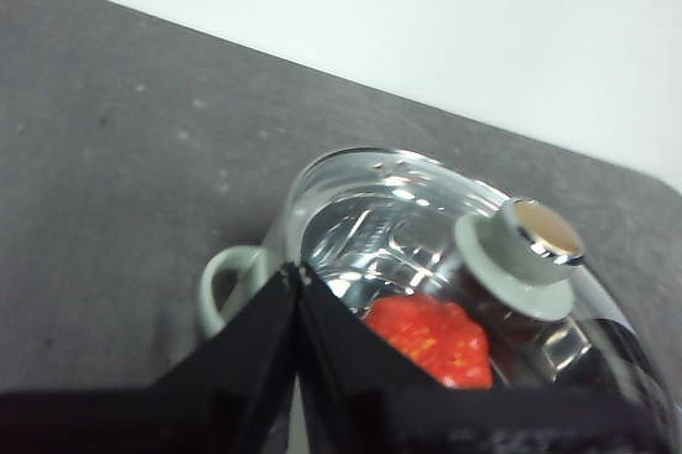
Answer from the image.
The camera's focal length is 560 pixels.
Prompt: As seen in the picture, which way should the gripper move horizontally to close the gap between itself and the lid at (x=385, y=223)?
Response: Right.

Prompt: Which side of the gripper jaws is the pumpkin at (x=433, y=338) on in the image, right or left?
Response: Right.

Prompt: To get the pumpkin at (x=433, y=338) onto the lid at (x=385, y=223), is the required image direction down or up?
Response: Up.

